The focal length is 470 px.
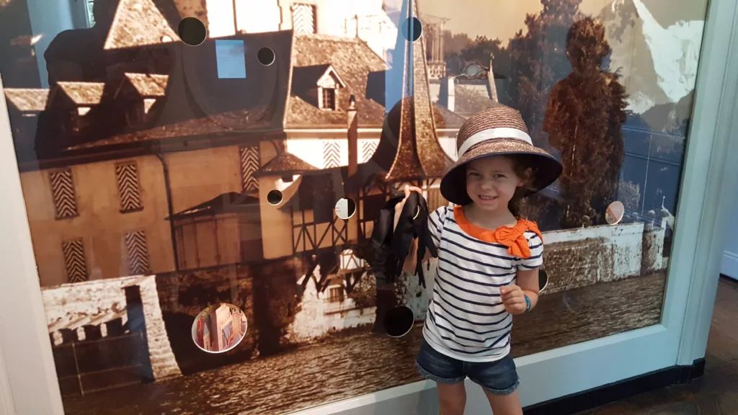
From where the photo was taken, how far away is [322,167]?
1006mm

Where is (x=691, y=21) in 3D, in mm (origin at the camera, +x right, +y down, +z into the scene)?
(852, -490, 1238)

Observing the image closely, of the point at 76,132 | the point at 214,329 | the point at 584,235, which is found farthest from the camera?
the point at 584,235

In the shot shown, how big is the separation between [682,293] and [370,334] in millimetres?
1008

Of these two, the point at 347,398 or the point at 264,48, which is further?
the point at 347,398

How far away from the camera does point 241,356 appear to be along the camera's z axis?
105 centimetres

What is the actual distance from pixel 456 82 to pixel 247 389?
33.1 inches

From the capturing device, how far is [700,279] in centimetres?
143

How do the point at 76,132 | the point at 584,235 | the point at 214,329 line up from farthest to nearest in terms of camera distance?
the point at 584,235, the point at 214,329, the point at 76,132

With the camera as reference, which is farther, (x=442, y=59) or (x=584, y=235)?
(x=584, y=235)

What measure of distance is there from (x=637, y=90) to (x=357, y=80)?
77 centimetres

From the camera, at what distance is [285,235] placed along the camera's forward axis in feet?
3.32

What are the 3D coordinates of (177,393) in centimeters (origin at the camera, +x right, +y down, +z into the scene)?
(-42, 40, 102)

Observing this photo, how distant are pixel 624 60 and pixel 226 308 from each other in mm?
1140

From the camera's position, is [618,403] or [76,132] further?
[618,403]

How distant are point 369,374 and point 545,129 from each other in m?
0.75

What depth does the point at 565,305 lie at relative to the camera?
1.33 m

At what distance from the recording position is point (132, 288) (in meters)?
0.93

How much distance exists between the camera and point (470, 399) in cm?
125

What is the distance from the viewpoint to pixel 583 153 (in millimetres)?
1221

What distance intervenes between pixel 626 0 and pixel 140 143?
116 cm

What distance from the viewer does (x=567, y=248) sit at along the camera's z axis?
4.20 ft

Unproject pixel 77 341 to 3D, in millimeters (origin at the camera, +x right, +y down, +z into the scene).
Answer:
(-573, 263, 922)
